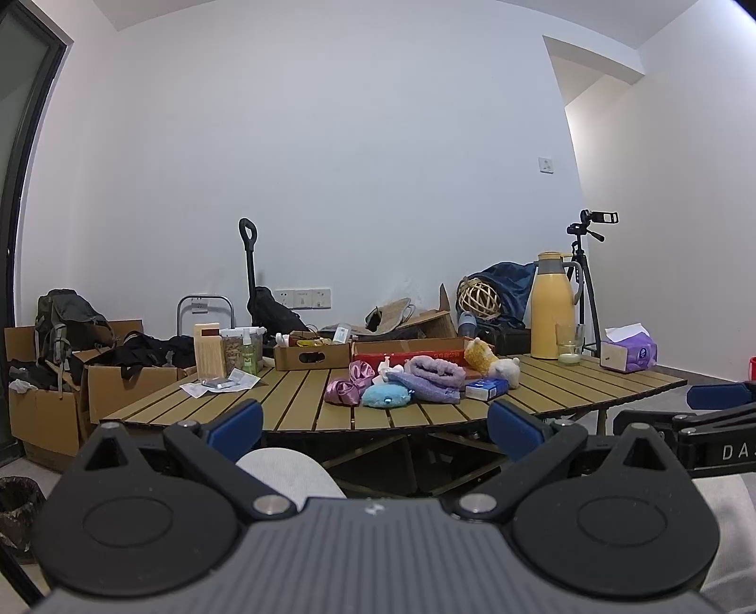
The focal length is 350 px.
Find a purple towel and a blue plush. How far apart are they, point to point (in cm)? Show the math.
Purple towel: at (436, 372), depth ≈ 62.8 cm
Blue plush: at (386, 396), depth ≈ 59.5 cm
Gap in the image plane ≈ 9.8 cm
Depth gap = 62.8 - 59.5 = 3.3 cm
Total distance = sqrt(gap in the image plane^2 + depth gap^2) = sqrt(9.8^2 + 3.3^2) = 10.3 cm
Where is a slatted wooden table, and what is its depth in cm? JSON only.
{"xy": [302, 402], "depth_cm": 65.0}
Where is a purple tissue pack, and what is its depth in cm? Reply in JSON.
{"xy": [631, 352], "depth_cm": 65.3}
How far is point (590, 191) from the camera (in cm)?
262.4
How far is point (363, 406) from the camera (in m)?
0.614
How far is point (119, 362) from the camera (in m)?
0.932
